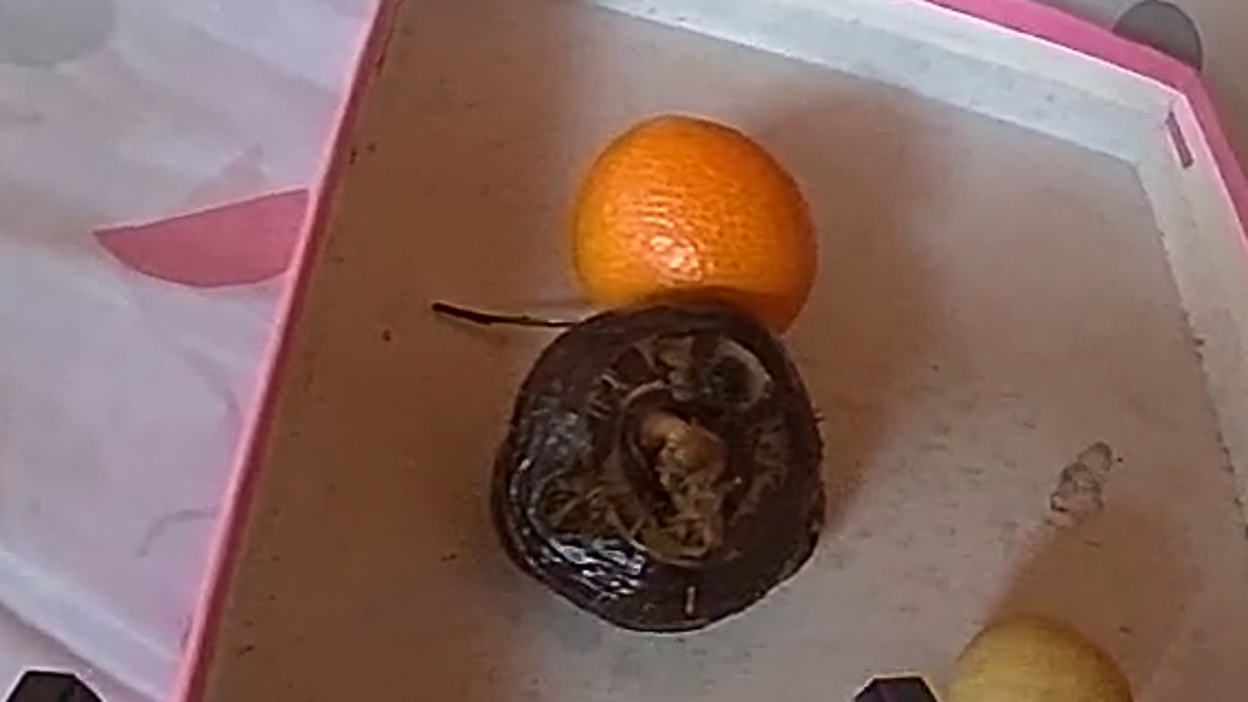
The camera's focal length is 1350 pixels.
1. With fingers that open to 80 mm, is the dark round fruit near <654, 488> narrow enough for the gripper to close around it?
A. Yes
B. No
A
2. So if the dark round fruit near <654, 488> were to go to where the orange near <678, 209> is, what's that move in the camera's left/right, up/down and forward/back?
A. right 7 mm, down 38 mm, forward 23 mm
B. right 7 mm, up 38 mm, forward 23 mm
B
